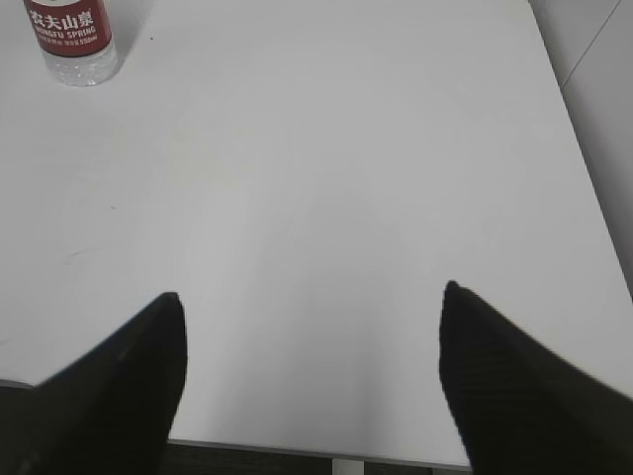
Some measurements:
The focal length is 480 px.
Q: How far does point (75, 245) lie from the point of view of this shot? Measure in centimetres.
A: 34.6
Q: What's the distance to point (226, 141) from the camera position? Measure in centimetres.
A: 42.4
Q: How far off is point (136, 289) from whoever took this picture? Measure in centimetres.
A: 33.4
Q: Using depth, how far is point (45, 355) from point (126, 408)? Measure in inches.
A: 10.2
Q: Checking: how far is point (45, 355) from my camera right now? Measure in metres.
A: 0.301
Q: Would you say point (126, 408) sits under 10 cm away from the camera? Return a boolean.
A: True
